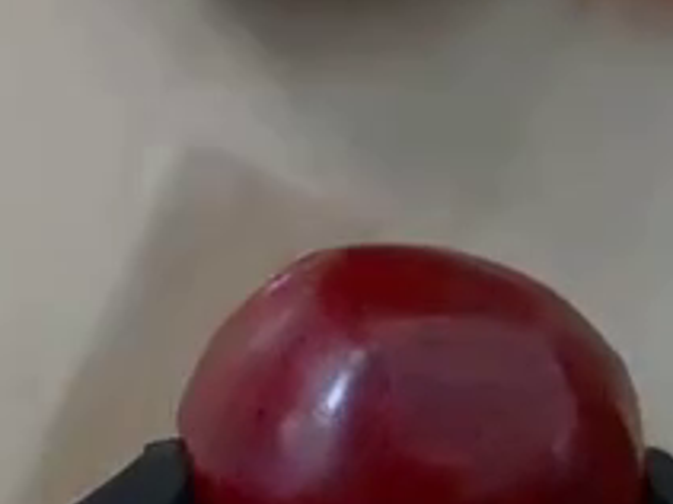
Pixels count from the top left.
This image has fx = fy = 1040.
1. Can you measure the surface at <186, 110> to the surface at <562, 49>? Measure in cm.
5.2 cm
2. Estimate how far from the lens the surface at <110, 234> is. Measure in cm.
13.6 cm
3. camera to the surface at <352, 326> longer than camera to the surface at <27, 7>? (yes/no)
No
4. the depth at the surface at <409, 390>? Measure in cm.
8.5 cm
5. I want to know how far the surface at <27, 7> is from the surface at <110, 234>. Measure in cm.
3.1 cm
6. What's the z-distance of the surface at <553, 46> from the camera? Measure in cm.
14.5 cm
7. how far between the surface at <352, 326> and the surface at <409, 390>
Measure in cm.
0.8 cm
